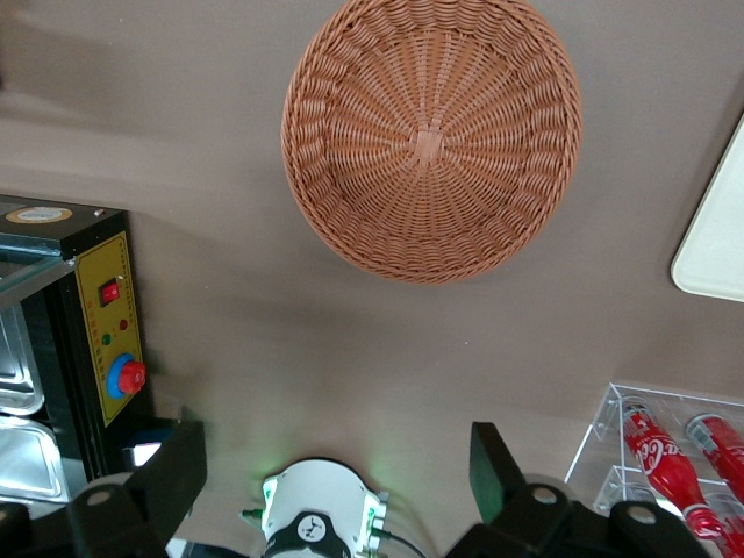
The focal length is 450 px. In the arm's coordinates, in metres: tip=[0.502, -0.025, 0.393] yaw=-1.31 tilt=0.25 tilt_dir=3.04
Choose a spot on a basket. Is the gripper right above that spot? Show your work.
Basket: pixel (433, 121)
Where the gripper would land: (391, 201)
Error right in the image ≈ 0.043 m
Error up in the image ≈ 0.085 m
Image right, in the arm's axes = (cos(yaw), sin(yaw)) = (cos(-1.31), sin(-1.31)) = (0.258, -0.966)
Image up, in the arm's axes = (-sin(yaw), cos(yaw)) = (0.966, 0.258)
Move = error right × image right + error up × image up = 0.043 × (0.258, -0.966) + 0.085 × (0.966, 0.258) = (0.093, -0.020) m
Target = tip + move = (0.502, -0.025) + (0.093, -0.020) = (0.595, -0.045) m
Distance to move = √(0.093² + (-0.020)²) = 0.095 m
Lined up (within 0.02 m)? 0.095 ≥ 0.02, so no
